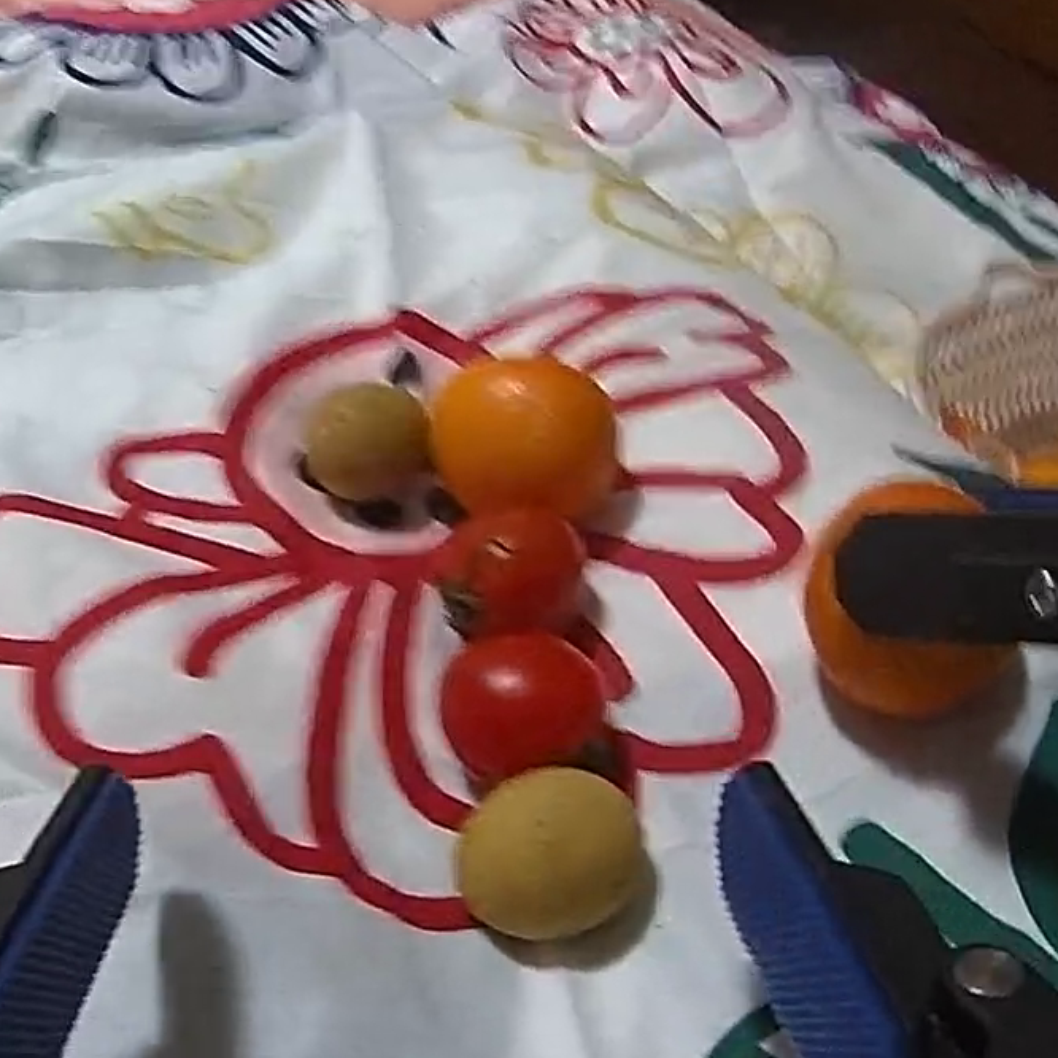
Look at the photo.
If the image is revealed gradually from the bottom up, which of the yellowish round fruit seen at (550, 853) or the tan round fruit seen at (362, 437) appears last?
the tan round fruit
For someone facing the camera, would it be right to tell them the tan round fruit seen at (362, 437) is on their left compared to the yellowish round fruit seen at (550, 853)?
no
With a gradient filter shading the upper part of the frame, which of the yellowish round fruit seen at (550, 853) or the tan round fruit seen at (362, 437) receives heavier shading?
the tan round fruit
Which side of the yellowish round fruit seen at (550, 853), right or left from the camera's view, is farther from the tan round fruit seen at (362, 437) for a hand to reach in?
right
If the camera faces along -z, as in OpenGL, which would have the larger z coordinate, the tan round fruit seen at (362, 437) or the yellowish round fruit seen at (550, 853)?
the yellowish round fruit
